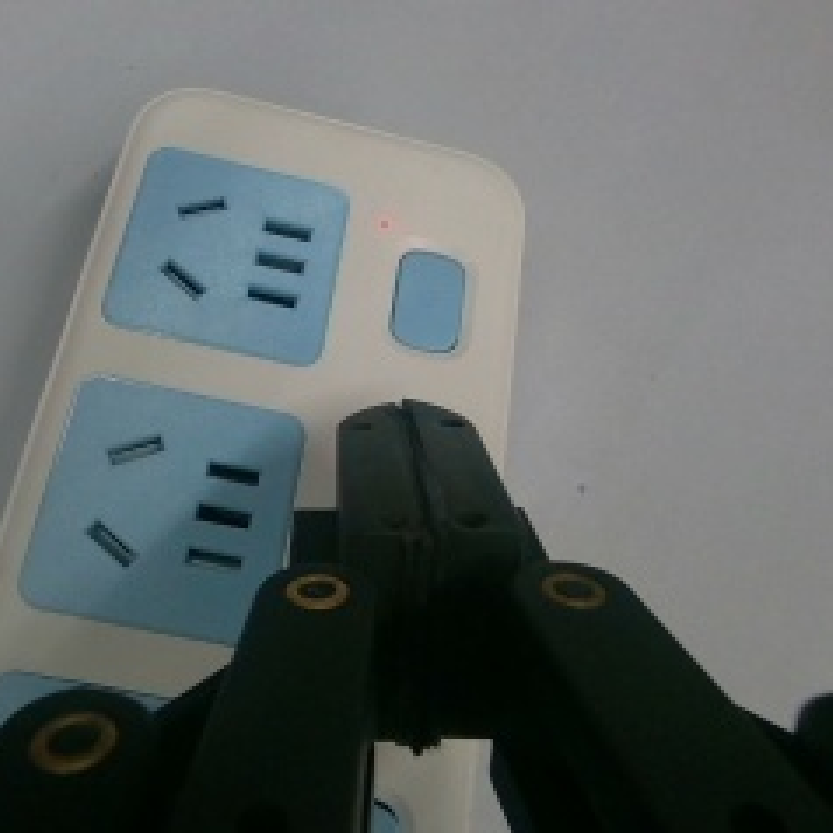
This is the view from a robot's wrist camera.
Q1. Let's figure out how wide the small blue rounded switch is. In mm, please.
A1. 12 mm

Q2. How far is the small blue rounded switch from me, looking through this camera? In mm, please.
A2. 125 mm

